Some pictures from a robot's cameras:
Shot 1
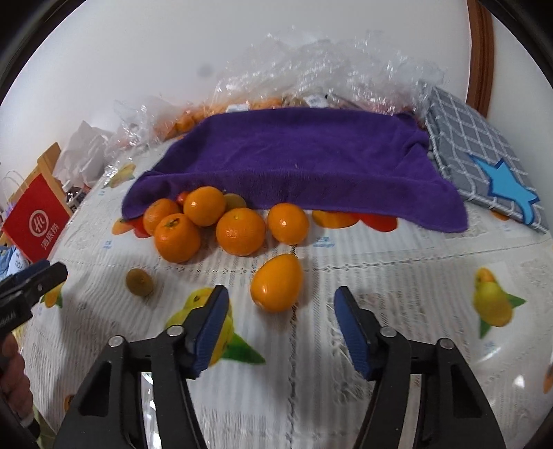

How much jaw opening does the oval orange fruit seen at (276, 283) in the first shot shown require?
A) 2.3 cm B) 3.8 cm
B) 3.8 cm
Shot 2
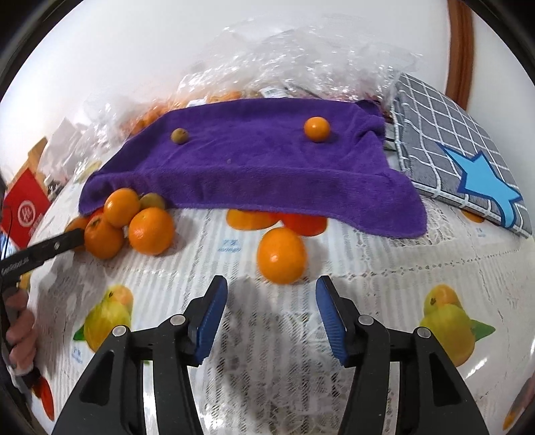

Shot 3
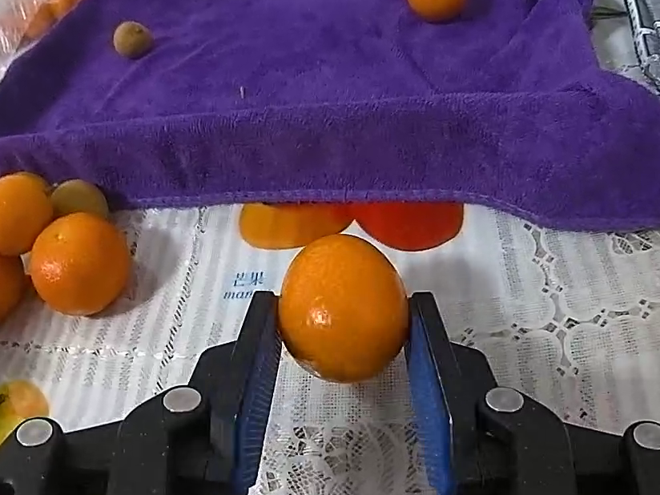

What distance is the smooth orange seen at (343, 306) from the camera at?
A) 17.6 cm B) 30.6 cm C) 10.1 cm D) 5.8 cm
C) 10.1 cm
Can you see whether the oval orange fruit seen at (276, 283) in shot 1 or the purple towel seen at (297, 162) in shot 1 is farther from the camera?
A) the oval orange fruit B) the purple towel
B) the purple towel
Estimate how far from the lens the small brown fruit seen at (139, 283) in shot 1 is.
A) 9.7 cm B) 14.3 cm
B) 14.3 cm
